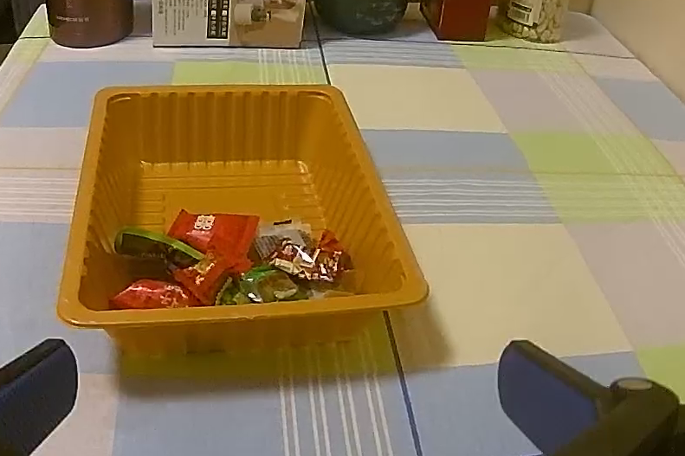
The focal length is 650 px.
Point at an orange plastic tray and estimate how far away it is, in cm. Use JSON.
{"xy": [245, 150], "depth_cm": 58.1}
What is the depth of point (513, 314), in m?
0.442
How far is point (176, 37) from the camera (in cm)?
76.4
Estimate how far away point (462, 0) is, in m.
0.791
